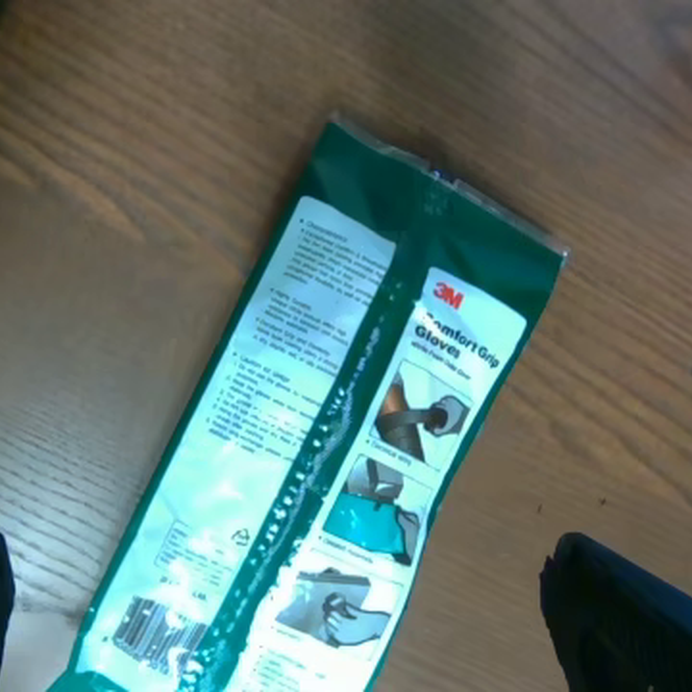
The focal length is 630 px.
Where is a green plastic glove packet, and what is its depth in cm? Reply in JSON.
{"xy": [250, 602], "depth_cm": 28.1}
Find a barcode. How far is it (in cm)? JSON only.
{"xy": [160, 635], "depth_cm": 28.1}
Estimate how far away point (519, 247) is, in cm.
30.8
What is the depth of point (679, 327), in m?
0.356
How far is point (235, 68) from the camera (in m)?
0.326
